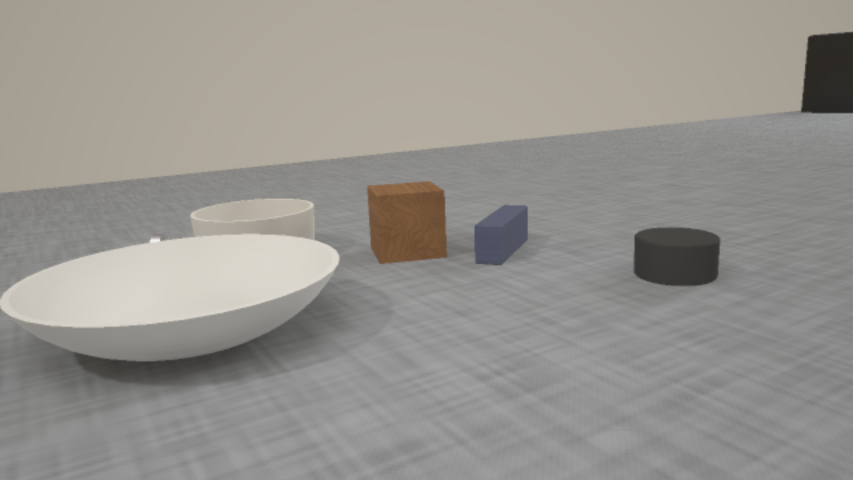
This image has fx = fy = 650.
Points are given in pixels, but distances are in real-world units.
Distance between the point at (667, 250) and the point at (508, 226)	9.4 cm
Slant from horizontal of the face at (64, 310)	41°
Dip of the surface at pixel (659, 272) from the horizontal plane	90°
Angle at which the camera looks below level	14°
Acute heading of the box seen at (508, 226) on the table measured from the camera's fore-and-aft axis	23°
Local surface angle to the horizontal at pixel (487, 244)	90°
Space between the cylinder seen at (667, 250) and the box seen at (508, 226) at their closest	7.2 cm
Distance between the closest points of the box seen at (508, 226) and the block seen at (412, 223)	2.1 cm
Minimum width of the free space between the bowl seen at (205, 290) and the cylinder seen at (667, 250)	15.6 cm
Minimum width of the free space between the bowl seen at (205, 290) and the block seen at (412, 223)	5.8 cm
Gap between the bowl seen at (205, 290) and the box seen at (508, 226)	9.5 cm
